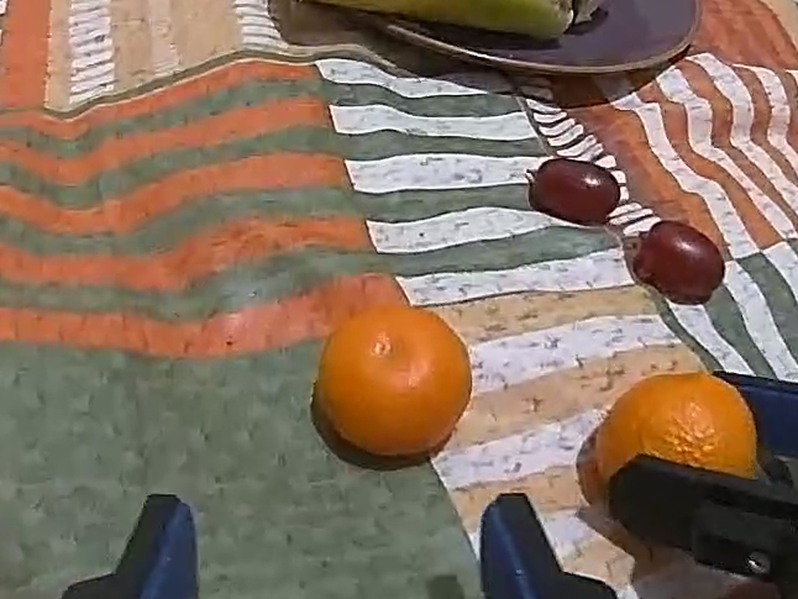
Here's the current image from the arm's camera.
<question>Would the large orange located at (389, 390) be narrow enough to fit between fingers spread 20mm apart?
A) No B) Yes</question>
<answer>A</answer>
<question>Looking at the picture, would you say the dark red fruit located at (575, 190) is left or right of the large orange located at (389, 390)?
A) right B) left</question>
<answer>A</answer>
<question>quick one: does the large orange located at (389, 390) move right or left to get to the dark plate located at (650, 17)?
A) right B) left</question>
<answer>A</answer>
